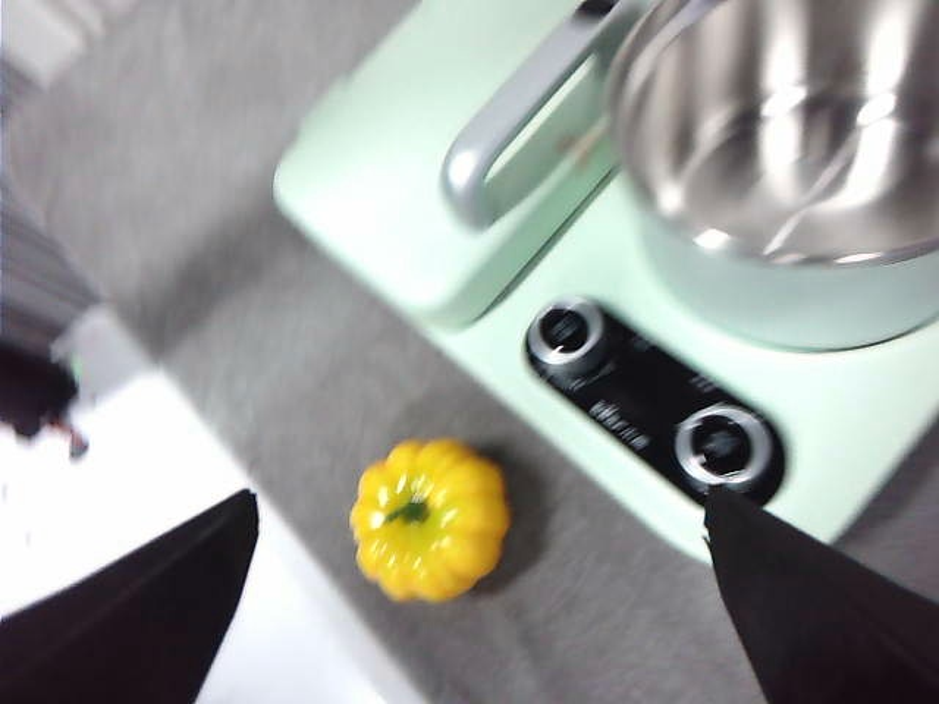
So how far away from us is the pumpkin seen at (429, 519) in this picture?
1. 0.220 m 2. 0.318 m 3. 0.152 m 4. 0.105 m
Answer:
2
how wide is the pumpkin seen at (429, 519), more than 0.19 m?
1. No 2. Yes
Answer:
1
